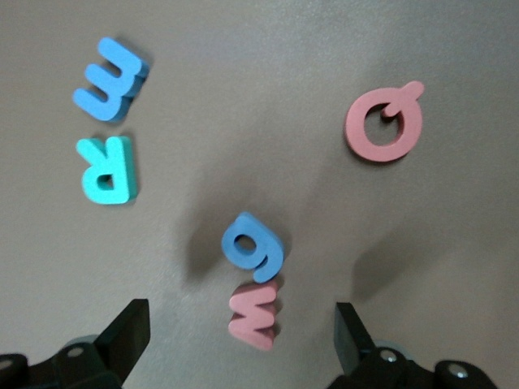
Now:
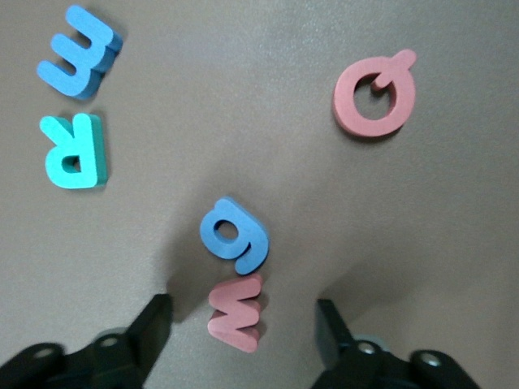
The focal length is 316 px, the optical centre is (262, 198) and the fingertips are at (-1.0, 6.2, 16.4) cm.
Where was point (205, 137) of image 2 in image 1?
[226, 158]
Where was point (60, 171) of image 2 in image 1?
[95, 189]
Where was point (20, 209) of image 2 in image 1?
[60, 220]
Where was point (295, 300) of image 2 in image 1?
[307, 304]
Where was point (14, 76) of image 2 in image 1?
[52, 101]
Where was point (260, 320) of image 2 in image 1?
[275, 322]
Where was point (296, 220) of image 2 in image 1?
[310, 234]
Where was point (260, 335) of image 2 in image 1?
[275, 335]
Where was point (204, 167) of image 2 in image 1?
[225, 185]
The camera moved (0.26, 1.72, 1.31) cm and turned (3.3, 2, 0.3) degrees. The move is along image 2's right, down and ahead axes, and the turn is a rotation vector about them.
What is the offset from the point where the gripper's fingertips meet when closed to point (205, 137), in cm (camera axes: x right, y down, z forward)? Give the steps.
Same point in image 1: (226, 158)
Lens distortion: small
With the camera's turn undone = (226, 158) rotated by (-3.3, -2, -0.3) degrees = (215, 176)
Parallax in y = 176 − 137 = 39 px
Pixels from centre = 176 − 198 = -22 px
Depth = (focal length × move down − pixels from centre × move ahead) / parallax = (316 × 1.72 − (-22) × 1.31) / 39 = (543.52 − (-28.82)) / 39 = 572.34 / 39 = 14.7 cm
Right of the camera = (x − centre x) × depth / focal length = (205 − 262) × 14.7 / 316 = -2.7 cm
Down from the camera = (y − centre y) × depth / focal length = (137 − 198) × 14.7 / 316 = -2.8 cm
From the fingertips = (right, down, depth) − fingertips = (-2.7, -2.8, 14.7) − (-1.0, 6.2, 16.4) = (-1.7, -9.0, -1.7) cm
Between the fingers? no
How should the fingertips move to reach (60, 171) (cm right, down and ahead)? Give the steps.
Same point in image 1: (95, 189)
Lens distortion: small
With the camera's turn undone = (95, 189) rotated by (-3.3, -2, -0.3) degrees = (81, 208)
Parallax in y = 208 − 171 = 37 px
Pixels from centre = 208 − 198 = 10 px
Depth = (focal length × move down − pixels from centre × move ahead) / parallax = (316 × 1.72 − 10 × 1.31) / 37 = (543.52 − 13.1) / 37 = 530.42 / 37 = 14.3 cm
Right of the camera = (x − centre x) × depth / focal length = (60 − 262) × 14.3 / 316 = -9.1 cm
Down from the camera = (y − centre y) × depth / focal length = (171 − 198) × 14.3 / 316 = -1.2 cm
From the fingertips = (right, down, depth) − fingertips = (-9.1, -1.2, 14.3) − (-1.0, 6.2, 16.4) = (-8.1, -7.4, -2.1) cm
Between the fingers? no
